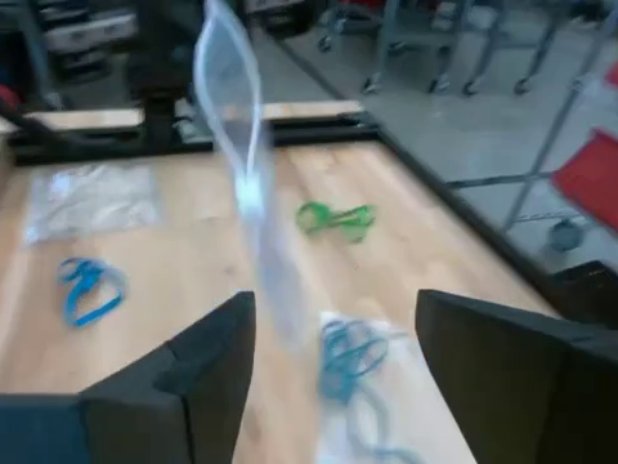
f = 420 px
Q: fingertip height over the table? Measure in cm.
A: 23.5 centimeters.
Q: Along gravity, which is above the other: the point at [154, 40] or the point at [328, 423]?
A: The point at [154, 40].
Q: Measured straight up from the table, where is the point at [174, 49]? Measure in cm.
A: 23.9 centimeters.
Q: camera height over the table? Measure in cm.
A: 31.6 centimeters.
